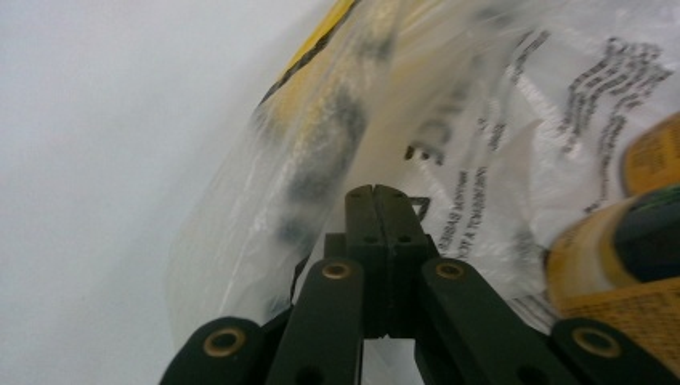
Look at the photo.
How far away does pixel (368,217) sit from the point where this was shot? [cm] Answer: 9.2
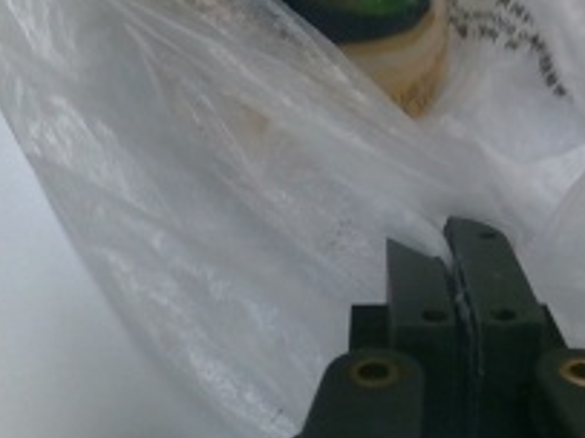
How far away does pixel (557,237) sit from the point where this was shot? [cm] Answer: 11.7
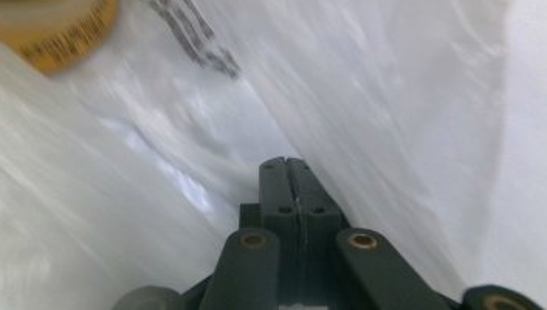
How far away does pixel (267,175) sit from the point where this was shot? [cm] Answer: 9.7
